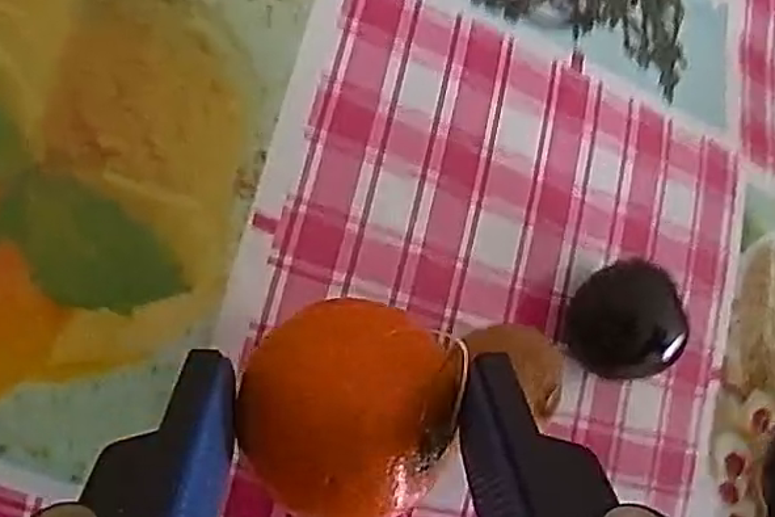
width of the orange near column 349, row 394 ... 3.4 cm
